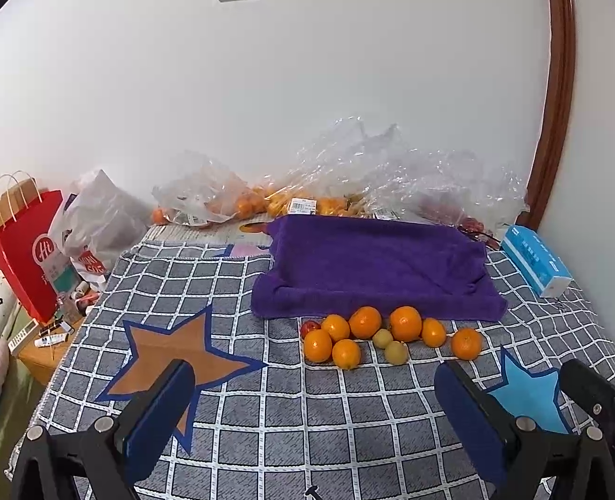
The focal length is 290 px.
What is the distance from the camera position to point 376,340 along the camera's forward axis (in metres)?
0.317

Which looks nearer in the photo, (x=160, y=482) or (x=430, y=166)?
(x=160, y=482)

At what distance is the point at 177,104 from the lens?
1.738 feet

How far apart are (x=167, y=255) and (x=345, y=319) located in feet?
1.032

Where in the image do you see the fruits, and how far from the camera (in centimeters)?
(367, 334), 32.0 centimeters

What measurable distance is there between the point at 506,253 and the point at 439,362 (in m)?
0.343

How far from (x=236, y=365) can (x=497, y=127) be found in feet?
2.479

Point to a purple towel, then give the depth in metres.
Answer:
(367, 264), 0.457 metres

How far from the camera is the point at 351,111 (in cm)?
56.2

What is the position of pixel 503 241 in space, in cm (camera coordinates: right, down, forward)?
(40.6, -2.9, 50.2)

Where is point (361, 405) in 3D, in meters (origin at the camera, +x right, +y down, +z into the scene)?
(0.054, 0.153, 0.253)

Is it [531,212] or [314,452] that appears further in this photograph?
[531,212]

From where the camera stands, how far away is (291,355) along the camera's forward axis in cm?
30.9

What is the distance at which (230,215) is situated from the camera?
51.9 centimetres

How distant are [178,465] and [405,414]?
0.225m

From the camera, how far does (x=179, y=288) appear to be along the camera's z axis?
0.397m

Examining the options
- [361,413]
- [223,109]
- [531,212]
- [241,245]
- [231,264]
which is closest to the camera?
[361,413]

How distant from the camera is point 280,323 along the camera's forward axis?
0.348 metres

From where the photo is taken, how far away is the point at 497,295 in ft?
1.177
